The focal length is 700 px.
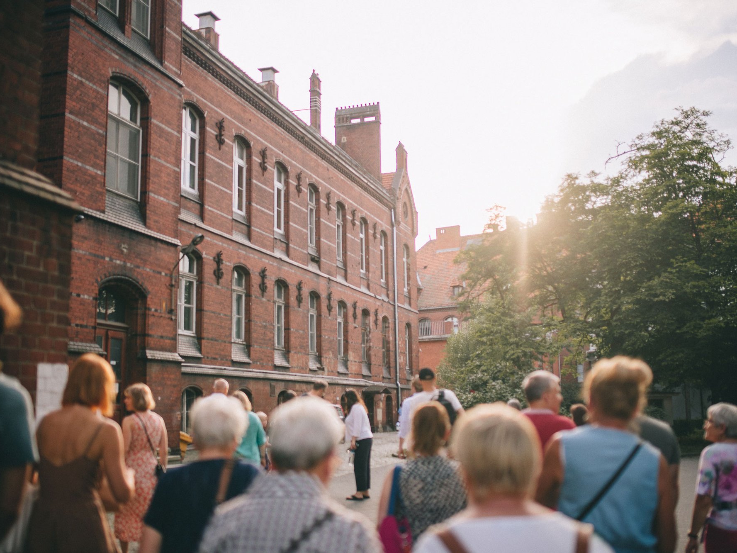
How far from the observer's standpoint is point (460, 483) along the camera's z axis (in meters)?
3.94

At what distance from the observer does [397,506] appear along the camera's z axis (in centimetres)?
390

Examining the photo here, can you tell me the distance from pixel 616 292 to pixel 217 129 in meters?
15.7

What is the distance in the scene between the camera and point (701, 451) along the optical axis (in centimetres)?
2341

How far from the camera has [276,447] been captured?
2374 millimetres

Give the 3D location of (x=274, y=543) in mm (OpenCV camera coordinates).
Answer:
(-291, 828, 2155)

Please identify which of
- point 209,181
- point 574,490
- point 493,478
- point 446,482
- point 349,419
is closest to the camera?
point 493,478

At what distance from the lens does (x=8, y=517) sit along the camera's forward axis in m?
2.88

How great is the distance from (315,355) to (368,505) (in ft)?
53.1

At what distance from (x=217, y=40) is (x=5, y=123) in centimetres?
2170

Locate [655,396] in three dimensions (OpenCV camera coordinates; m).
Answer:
(17.83, 7.45, 43.30)

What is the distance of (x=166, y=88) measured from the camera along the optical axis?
16791 millimetres

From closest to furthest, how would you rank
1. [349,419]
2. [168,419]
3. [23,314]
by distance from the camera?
[23,314] < [349,419] < [168,419]

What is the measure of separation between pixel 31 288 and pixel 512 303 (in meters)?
28.9

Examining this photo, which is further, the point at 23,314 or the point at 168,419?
the point at 168,419

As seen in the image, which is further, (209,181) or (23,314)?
(209,181)

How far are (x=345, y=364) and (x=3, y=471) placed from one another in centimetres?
2716

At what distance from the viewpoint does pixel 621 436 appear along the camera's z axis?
319cm

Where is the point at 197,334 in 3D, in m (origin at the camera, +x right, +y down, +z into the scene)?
(-4.69, 1.61, 19.07)

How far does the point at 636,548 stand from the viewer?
313cm

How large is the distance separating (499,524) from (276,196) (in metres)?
23.3

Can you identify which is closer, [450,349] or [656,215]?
[656,215]

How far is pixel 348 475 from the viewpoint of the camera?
1567cm
